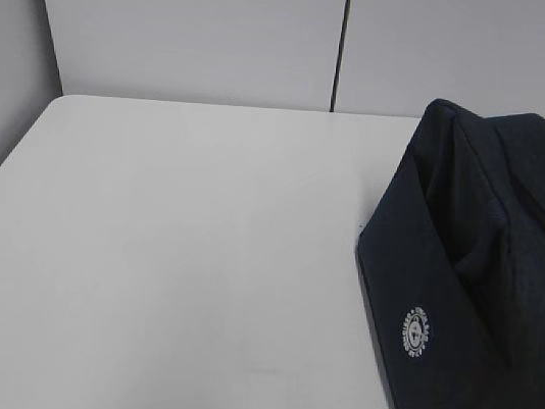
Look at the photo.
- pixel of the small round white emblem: [415, 334]
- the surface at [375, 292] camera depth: 414 mm
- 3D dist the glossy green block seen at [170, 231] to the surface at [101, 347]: glossy green block not found
